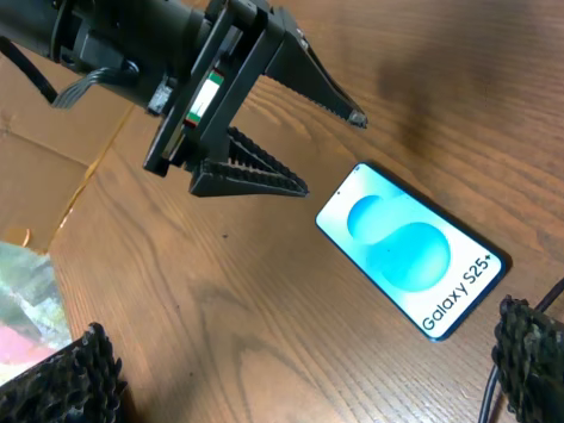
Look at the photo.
Find the true width of the phone at pixel (432, 263). No need to be exact.
8 cm
The phone at pixel (432, 263) is how far from the camera? No need to be exact.
28 cm
